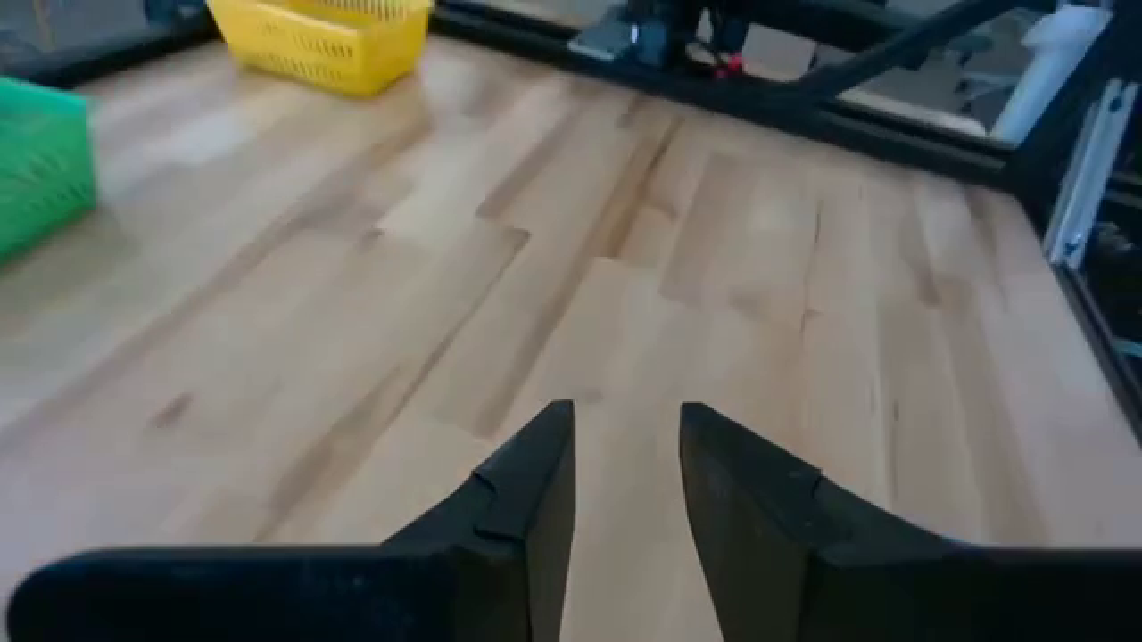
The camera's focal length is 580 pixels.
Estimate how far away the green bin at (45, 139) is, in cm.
30.6
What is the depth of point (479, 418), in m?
0.264
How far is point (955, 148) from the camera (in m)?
0.529
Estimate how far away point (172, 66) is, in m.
0.462
